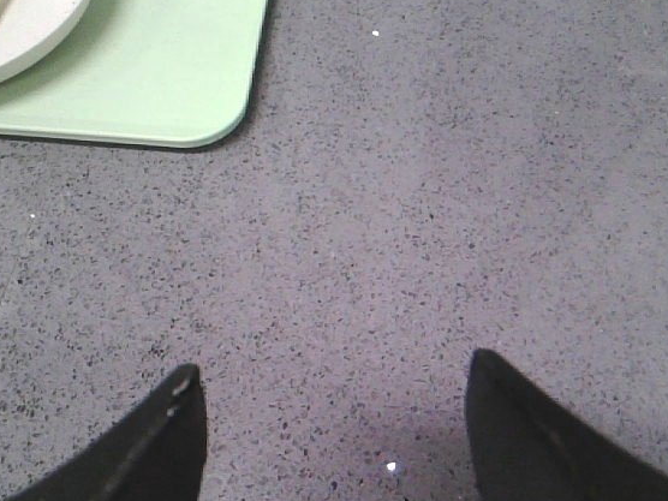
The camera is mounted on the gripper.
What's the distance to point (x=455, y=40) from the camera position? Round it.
38 cm

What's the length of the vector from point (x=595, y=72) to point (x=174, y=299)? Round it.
29 cm

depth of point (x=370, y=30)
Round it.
39 cm

